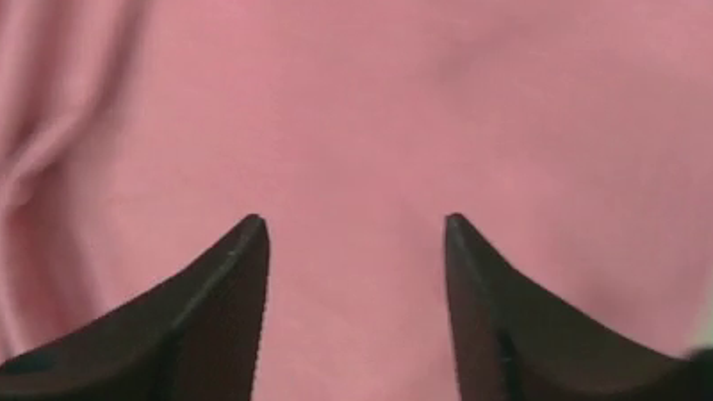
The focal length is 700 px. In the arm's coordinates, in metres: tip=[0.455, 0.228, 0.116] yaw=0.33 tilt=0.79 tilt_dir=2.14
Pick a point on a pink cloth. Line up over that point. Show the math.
Pink cloth: at (116, 22)
Where the gripper would land: (428, 164)
Offset right in the image ≈ -0.119 m
Offset up in the image ≈ 0.051 m
Image right, in the arm's axes = (cos(yaw), sin(yaw)) = (cos(0.33), sin(0.33)) = (0.946, 0.324)
Image up, in the arm's axes = (-sin(yaw), cos(yaw)) = (-0.324, 0.946)
Move = offset right × image right + offset up × image up = -0.119 × (0.946, 0.324) + 0.051 × (-0.324, 0.946) = (-0.129, 0.010) m
Target = tip + move = (0.455, 0.228) + (-0.129, 0.010) = (0.326, 0.238) m
Length of the move = √((-0.129)² + 0.010²) = 0.129 m
Already lined up (within 0.02 m)? 0.129 ≥ 0.02, so no
